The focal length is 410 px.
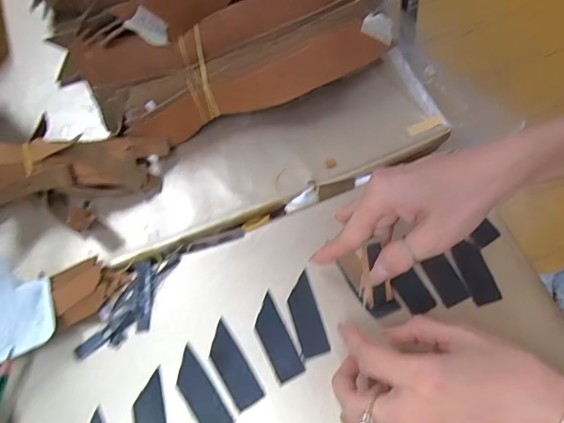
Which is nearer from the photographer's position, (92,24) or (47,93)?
(92,24)

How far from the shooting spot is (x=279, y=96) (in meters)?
0.369

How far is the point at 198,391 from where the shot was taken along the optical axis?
30.2 centimetres

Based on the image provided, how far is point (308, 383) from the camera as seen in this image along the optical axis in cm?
29.9

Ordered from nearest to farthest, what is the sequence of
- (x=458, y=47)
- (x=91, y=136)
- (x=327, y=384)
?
(x=327, y=384), (x=91, y=136), (x=458, y=47)

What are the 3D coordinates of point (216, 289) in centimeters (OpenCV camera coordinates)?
(-5.1, 6.3, 33.1)

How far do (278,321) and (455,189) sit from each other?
16.3 cm

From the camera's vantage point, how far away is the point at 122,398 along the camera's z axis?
30.3cm

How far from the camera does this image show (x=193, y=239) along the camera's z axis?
0.357 m

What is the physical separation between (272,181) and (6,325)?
0.727 feet

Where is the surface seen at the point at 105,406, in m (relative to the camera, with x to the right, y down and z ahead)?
(-0.125, 0.139, 0.303)

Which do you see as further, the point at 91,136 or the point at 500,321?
the point at 91,136

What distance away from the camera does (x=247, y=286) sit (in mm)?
331

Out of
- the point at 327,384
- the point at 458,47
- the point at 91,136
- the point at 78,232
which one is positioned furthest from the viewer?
the point at 458,47

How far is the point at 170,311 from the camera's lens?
0.325m

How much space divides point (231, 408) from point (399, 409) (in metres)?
0.128

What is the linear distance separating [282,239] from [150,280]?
0.110 meters

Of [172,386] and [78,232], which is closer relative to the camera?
[172,386]

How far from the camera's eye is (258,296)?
32.6cm

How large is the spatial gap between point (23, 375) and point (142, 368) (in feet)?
0.287

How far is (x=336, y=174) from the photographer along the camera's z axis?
36.6 cm

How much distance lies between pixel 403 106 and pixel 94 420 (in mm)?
365

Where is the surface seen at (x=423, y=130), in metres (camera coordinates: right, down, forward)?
(0.132, -0.075, 0.376)
